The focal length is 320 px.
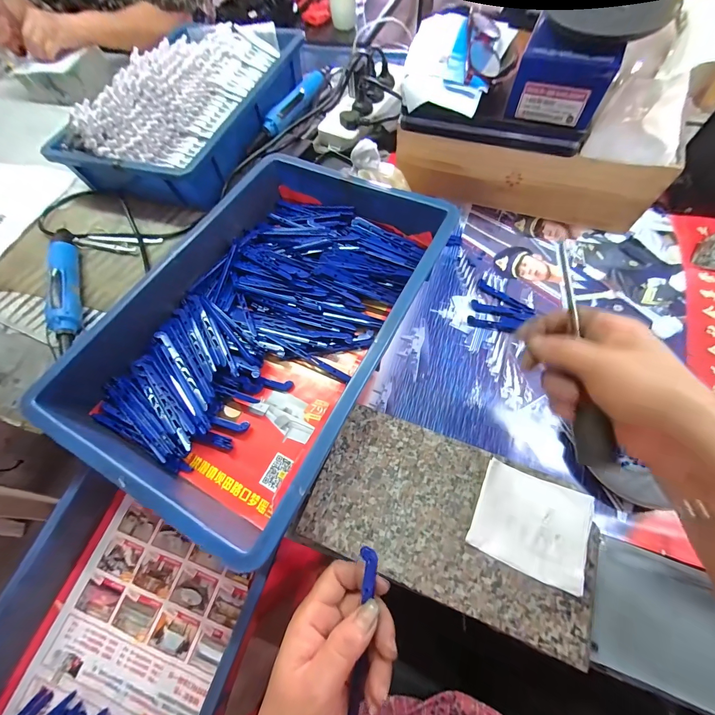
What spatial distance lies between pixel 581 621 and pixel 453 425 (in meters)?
0.18

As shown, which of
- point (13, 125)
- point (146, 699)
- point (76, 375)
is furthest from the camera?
point (13, 125)

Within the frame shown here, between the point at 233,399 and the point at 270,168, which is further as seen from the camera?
the point at 270,168

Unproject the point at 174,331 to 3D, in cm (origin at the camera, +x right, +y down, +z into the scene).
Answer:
(-22.1, -3.1, 38.4)

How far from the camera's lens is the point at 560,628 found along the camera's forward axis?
0.25 metres

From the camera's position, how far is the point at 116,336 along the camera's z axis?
0.36 m

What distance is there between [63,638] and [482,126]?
836 millimetres

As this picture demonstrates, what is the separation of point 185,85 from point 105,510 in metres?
0.72

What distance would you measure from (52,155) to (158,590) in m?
0.68

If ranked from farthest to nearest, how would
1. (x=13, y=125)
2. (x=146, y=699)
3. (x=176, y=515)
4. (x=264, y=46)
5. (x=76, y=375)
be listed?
1. (x=13, y=125)
2. (x=264, y=46)
3. (x=146, y=699)
4. (x=76, y=375)
5. (x=176, y=515)

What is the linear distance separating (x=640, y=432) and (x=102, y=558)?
636 mm

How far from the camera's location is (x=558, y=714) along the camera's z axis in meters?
0.39

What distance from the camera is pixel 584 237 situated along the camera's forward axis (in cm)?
44.9

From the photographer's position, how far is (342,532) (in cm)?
28.5

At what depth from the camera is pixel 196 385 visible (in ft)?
1.16

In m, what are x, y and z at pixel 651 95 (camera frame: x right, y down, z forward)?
(0.291, -0.259, 0.316)

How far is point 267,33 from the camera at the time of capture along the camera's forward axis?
621 millimetres

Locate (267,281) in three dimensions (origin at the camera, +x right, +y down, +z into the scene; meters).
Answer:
(-0.118, -0.099, 0.418)

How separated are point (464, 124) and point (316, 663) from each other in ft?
1.76

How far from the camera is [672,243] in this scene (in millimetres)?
434

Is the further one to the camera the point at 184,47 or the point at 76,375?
the point at 184,47

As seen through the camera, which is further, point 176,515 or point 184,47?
point 184,47

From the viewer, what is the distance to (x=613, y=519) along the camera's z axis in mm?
297
